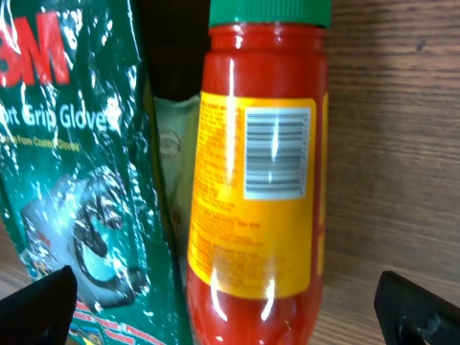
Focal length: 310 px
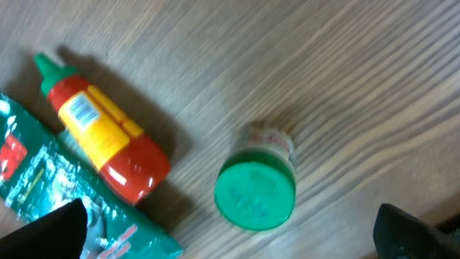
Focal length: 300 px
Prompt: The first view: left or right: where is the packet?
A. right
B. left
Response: B

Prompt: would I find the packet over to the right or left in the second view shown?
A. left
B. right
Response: A

